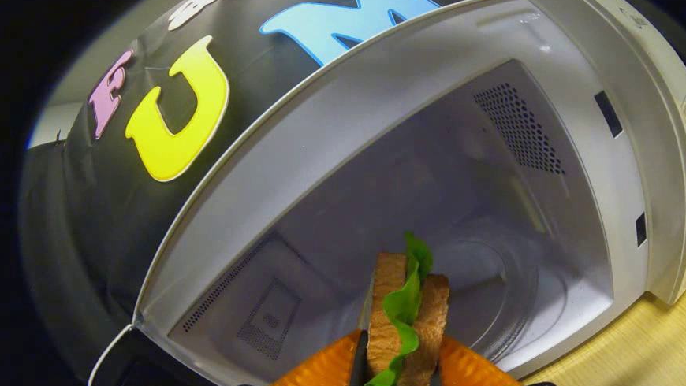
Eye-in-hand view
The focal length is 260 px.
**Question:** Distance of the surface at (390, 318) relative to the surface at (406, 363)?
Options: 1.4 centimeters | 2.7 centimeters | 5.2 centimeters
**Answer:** 2.7 centimeters

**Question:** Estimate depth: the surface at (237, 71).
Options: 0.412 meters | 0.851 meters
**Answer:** 0.412 meters

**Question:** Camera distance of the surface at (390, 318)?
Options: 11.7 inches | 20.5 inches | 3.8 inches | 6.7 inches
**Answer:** 3.8 inches

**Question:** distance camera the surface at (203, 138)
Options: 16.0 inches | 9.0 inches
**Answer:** 16.0 inches

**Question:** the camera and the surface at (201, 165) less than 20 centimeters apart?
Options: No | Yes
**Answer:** No

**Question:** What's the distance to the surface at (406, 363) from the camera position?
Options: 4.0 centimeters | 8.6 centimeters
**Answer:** 8.6 centimeters

